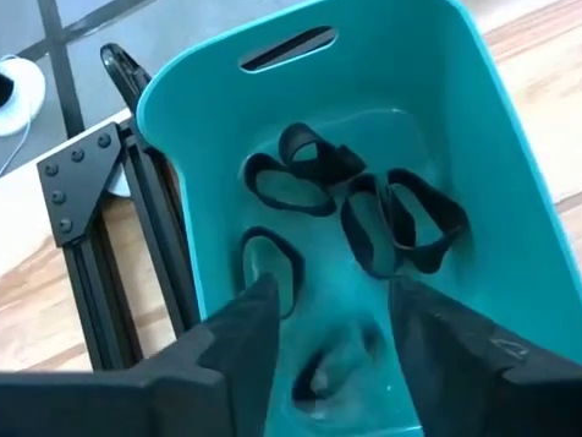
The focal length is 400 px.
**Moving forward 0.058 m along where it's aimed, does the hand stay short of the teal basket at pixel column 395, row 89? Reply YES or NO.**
YES

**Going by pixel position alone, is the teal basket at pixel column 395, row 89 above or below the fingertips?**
above

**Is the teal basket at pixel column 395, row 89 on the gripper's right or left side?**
right

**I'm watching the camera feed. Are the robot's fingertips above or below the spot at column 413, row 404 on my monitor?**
above

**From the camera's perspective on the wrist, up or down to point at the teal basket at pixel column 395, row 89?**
up

